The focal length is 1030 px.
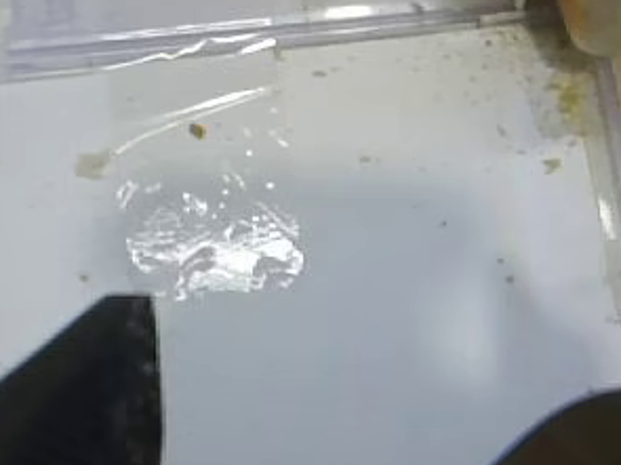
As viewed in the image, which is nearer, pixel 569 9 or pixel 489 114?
pixel 569 9

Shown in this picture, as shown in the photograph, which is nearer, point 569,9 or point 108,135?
point 569,9

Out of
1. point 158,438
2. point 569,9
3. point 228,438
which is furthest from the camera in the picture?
point 228,438

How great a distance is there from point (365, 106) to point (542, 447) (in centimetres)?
9.7

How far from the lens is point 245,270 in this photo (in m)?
0.26

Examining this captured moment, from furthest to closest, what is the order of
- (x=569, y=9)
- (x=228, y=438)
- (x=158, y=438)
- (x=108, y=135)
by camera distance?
(x=108, y=135) → (x=228, y=438) → (x=569, y=9) → (x=158, y=438)

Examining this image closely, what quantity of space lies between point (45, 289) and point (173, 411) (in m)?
0.04

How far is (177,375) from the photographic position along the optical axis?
25.9cm

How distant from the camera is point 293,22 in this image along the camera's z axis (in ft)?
0.92

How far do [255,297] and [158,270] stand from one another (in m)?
0.03

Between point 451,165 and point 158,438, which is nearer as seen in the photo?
point 158,438

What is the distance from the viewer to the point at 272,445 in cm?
25.4

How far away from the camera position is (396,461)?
0.824 feet

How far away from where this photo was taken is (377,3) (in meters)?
0.28

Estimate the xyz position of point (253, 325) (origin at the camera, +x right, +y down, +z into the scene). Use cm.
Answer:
(-1.4, 2.3, 26.1)

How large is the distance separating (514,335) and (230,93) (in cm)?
9.7

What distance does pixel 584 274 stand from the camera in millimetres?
258

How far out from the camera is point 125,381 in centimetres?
11.0

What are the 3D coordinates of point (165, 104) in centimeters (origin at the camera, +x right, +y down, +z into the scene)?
(-3.8, -3.4, 27.6)

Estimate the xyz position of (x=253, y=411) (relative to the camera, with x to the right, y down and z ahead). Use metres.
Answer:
(-0.013, 0.043, 0.256)

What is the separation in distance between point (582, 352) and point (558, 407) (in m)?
0.01

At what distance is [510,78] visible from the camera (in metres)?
0.27

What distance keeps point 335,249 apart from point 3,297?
0.08 metres
